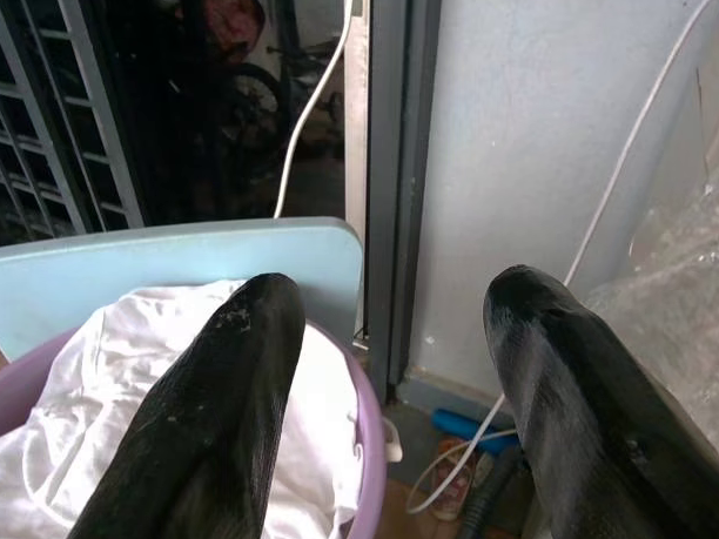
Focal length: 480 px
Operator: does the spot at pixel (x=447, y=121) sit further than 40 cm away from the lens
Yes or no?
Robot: yes
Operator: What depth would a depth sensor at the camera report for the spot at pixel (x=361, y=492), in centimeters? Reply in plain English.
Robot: Along the camera's viewing axis, the spot at pixel (x=361, y=492) is 30.5 cm out.
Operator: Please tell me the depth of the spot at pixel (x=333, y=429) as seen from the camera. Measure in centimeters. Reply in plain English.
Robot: The spot at pixel (x=333, y=429) has a depth from the camera of 34.8 cm.
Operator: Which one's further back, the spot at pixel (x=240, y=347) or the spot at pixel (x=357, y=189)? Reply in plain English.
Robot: Of the spot at pixel (x=240, y=347) and the spot at pixel (x=357, y=189), the more distant from the viewpoint is the spot at pixel (x=357, y=189).
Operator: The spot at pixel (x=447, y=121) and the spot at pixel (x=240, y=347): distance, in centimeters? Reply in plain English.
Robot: The distance separating the spot at pixel (x=447, y=121) and the spot at pixel (x=240, y=347) is roughly 72.7 cm.
